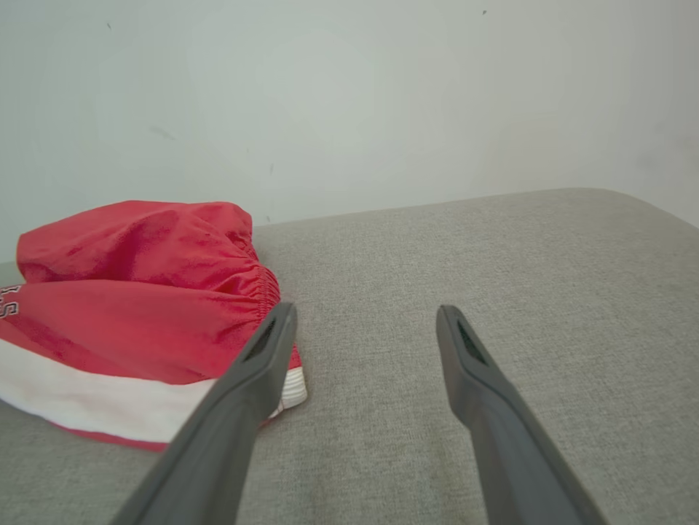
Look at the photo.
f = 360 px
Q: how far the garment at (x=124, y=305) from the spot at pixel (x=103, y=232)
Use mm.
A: 68 mm.
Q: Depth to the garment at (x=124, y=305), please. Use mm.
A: 199 mm.
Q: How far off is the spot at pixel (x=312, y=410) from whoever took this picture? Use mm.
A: 178 mm.
